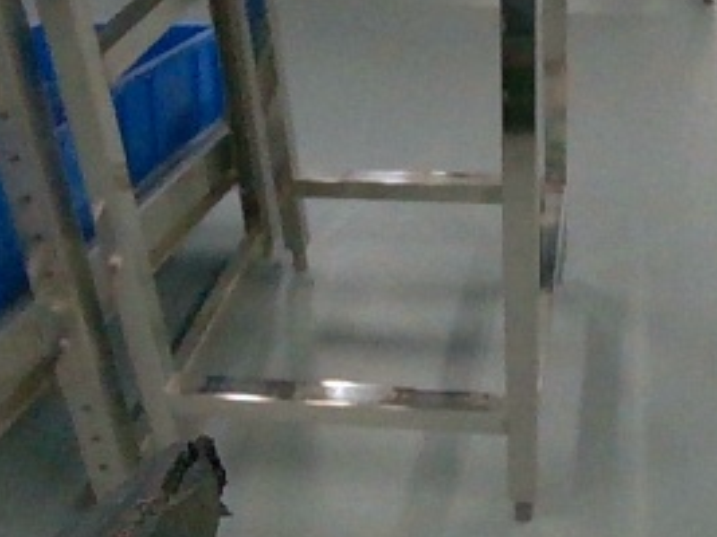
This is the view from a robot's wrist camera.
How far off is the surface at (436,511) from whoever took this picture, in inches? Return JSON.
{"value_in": 58.0}
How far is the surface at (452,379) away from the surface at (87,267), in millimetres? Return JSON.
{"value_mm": 615}
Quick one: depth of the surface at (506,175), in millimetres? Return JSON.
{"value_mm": 1142}
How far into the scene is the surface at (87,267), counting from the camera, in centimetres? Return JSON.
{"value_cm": 132.7}
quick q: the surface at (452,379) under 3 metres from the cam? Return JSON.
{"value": true}
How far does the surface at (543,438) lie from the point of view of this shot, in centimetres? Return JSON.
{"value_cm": 156.4}
